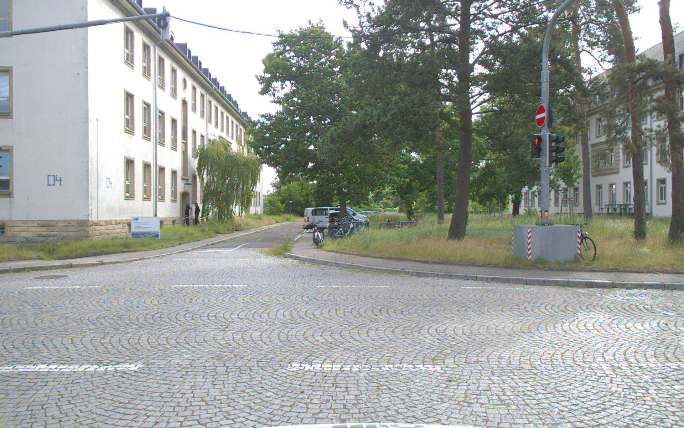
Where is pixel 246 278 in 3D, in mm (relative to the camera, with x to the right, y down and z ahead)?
(-2368, 1508, 13478)

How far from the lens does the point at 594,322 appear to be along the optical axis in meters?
7.85

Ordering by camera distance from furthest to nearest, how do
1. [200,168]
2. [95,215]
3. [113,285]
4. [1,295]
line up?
[200,168] > [95,215] > [113,285] > [1,295]

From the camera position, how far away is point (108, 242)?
2393cm

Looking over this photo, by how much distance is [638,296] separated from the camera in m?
10.5

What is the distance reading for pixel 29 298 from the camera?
34.1 ft

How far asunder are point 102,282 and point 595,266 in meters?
11.8

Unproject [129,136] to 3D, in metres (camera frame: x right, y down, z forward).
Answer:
(-12.00, -3.89, 31.64)

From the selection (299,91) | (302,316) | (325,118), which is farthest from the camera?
(299,91)

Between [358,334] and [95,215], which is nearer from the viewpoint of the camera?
[358,334]

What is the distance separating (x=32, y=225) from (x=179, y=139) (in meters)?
16.7

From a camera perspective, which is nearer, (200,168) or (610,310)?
(610,310)

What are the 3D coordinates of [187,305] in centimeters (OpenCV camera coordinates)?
(-259, 147, 930)

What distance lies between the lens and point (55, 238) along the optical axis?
86.3ft

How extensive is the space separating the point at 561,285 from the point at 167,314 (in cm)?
863

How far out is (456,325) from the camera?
303 inches

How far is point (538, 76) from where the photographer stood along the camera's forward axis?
17.9 m

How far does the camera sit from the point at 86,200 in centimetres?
2647

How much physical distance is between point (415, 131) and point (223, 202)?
29127mm

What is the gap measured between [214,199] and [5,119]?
2046 centimetres

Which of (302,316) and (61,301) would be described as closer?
(302,316)

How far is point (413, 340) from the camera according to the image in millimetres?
6809

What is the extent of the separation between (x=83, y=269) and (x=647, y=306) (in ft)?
47.8
